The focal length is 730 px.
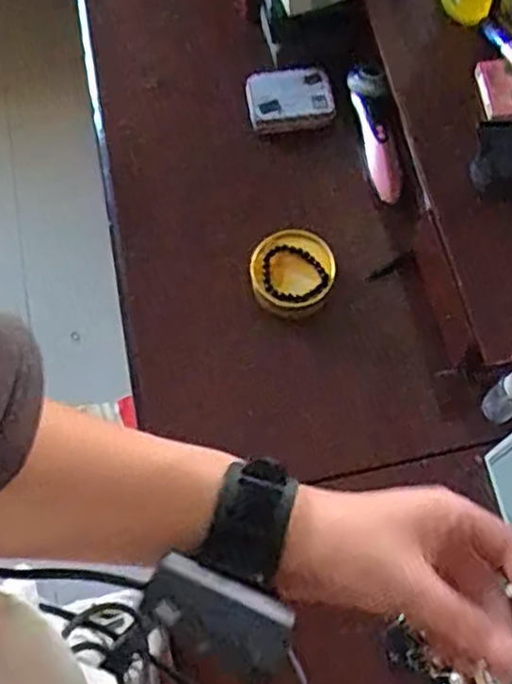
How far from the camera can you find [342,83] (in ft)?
2.549

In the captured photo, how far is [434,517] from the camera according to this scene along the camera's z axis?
1.176 ft

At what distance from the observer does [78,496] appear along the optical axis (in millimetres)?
360

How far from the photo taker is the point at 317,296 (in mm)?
703

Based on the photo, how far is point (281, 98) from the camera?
2.552 feet

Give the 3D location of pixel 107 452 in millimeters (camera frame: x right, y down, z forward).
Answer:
(-70, 53, 354)

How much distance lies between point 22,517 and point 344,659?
0.358 meters

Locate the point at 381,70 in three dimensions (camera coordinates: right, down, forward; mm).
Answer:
(133, -288, 752)

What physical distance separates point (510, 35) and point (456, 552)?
54.6cm

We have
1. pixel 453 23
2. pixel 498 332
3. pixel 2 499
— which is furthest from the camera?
pixel 453 23

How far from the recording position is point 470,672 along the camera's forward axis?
1.975 ft

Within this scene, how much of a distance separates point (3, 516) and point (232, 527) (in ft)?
0.356

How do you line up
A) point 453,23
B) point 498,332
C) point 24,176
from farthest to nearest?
point 24,176 > point 453,23 > point 498,332

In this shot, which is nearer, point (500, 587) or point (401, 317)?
point (500, 587)

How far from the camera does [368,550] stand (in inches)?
13.54

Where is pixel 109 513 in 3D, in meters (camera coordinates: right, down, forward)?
(-0.072, 0.084, 0.367)

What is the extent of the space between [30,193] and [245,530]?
3.250ft

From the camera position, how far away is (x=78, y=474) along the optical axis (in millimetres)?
354

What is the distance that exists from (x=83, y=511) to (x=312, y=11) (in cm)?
60.1

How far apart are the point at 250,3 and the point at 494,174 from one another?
0.385 m

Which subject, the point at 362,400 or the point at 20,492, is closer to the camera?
the point at 20,492

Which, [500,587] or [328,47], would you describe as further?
[328,47]

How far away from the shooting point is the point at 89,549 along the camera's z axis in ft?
1.216
